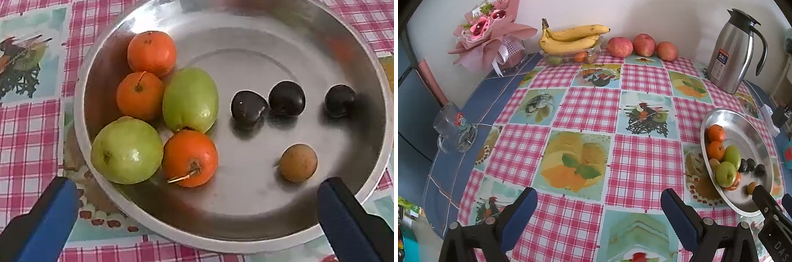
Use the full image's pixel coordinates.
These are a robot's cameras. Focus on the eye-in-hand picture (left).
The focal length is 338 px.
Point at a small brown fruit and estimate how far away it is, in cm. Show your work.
Position in the image: (298, 162)
Edges: (282, 179), (313, 149)
Span in the image = sqrt((313 - 282)^2 + (179 - 149)^2) = 43 px
Actual span ≈ 2.9 cm
Depth = focal length * actual span / span in the image = 338 * 2.9 / 43 = 22.8 cm
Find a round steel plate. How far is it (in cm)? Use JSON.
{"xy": [252, 10], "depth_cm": 30.8}
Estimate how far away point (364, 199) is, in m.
0.183
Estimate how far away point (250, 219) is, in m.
0.209
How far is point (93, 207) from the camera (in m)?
0.220
